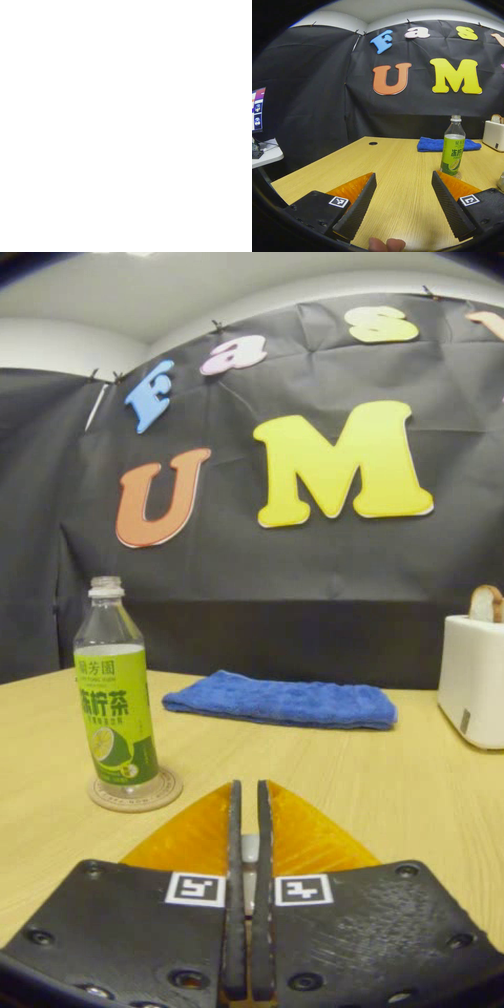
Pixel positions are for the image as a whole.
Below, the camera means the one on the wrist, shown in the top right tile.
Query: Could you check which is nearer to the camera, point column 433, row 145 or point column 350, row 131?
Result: point column 433, row 145
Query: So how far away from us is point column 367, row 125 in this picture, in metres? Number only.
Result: 0.837
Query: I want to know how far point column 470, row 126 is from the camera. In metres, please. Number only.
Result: 0.496
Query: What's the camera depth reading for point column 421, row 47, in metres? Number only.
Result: 0.589
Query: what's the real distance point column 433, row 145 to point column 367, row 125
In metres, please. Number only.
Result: 0.508
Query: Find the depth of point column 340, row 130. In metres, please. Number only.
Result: 0.832
